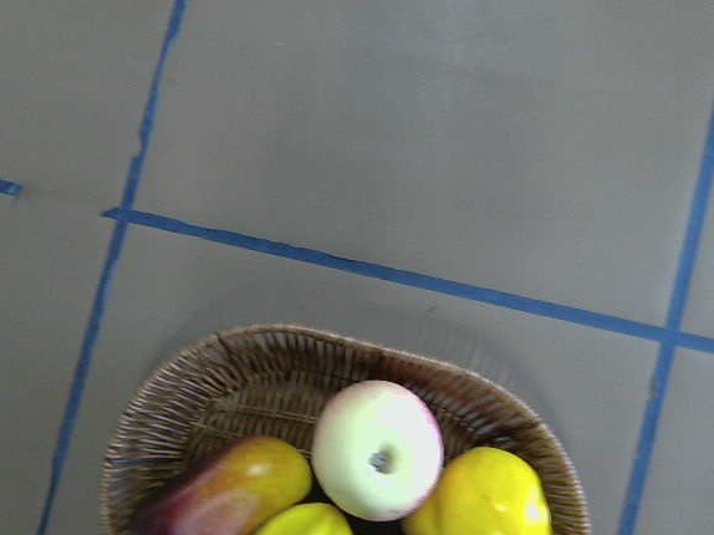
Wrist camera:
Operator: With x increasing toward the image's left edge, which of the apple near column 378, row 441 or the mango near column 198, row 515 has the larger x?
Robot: the mango
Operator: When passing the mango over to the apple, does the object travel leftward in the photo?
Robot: no
